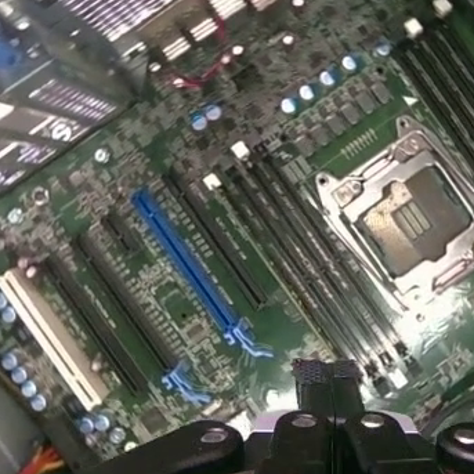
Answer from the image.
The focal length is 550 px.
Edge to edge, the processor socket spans 7.7 cm.
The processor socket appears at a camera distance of 31.2 cm.
